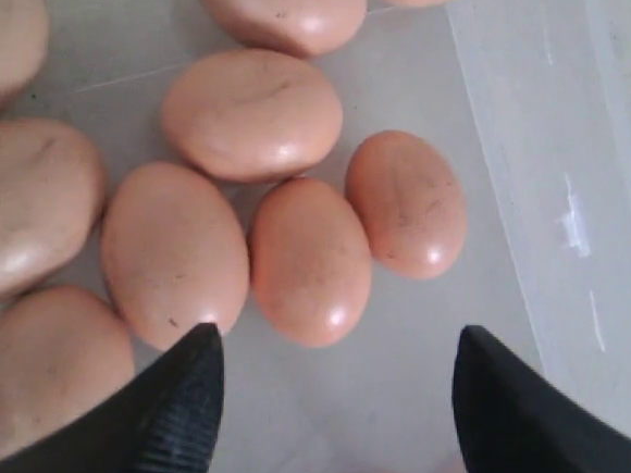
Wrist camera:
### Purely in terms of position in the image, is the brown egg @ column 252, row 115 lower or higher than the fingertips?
Higher

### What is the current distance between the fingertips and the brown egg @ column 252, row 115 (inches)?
Roughly 3.3 in

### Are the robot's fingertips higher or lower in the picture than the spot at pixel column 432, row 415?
Higher

